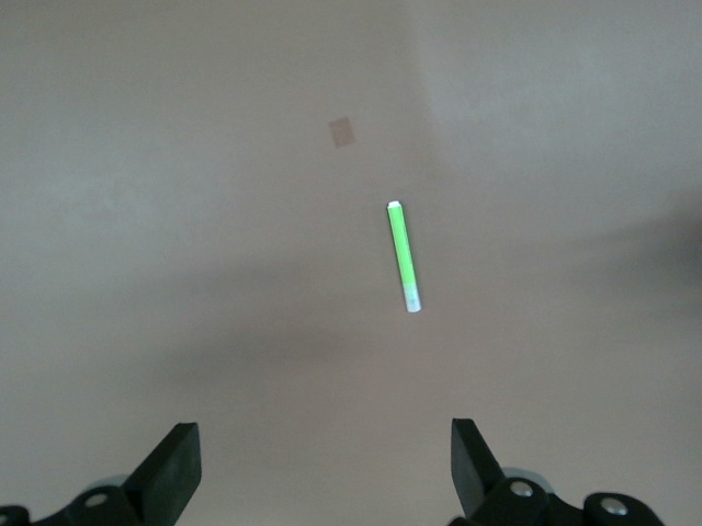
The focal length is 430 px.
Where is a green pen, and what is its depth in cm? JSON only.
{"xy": [404, 255], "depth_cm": 49.9}
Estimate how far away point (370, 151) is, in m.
0.482
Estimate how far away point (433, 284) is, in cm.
50.8
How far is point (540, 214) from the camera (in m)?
0.484
